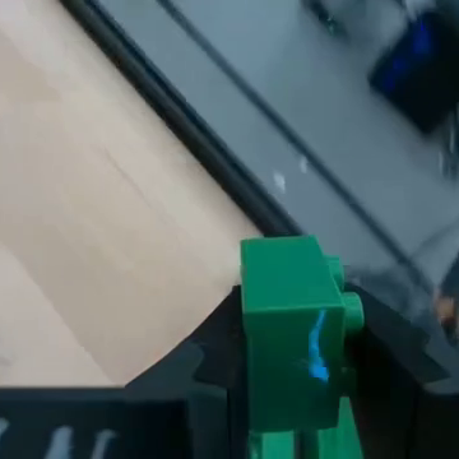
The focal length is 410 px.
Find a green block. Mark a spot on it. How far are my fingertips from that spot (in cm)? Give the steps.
Where the fingertips would meet: pixel (288, 302), depth ~ 10.9 cm
Green block: pixel (302, 314), depth ~ 7.6 cm
Forward = object depth - fingertip depth = 7.6 - 10.9 = -3.3 cm
Right of the fingertips ~ -0.1 cm
Down from the fingertips ~ -0.3 cm
Distance = sqrt(forward**2 + right**2 + down**2) = sqrt((-3.3)**2 + (-0.1)**2 + (-0.3)**2) = 3.3 cm
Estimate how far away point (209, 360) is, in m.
0.066
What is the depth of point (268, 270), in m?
0.087
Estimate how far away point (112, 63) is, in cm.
34.8
